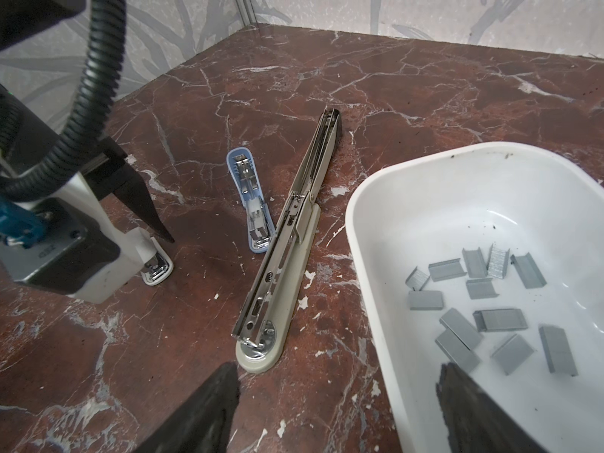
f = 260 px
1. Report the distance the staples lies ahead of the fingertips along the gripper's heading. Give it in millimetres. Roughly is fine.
71 mm or so.
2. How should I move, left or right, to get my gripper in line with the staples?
It's right for the staples.
